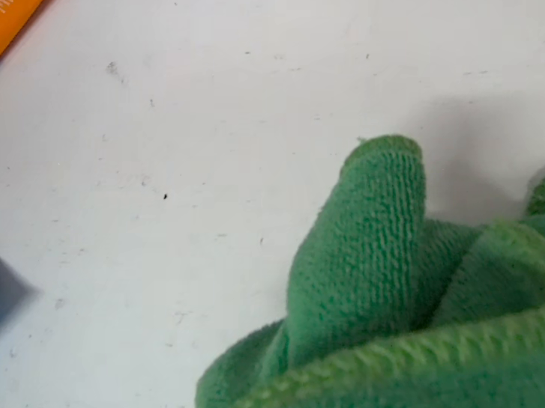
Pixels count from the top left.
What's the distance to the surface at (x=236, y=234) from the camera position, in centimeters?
16.5
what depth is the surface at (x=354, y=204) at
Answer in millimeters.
88
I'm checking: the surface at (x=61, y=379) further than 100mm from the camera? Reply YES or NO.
YES
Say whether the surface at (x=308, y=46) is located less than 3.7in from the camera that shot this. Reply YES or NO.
NO
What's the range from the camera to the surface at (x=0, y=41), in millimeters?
235
